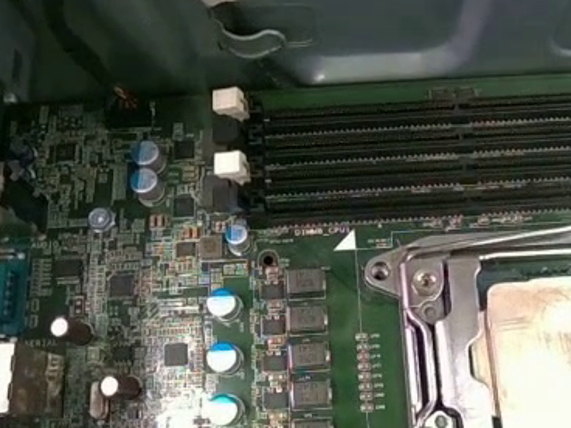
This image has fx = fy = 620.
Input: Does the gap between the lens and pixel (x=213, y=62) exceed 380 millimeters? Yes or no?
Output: No
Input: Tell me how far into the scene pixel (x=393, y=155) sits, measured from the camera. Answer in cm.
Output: I'd say 18.7 centimeters.
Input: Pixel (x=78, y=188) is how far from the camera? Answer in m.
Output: It's roughly 0.195 meters from the lens.
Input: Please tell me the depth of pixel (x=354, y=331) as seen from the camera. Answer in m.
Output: Somewhere near 0.171 meters.
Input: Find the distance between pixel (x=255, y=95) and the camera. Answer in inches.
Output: Around 7.8 inches.
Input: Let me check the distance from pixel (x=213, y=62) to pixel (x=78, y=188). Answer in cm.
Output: Around 5.6 centimeters.
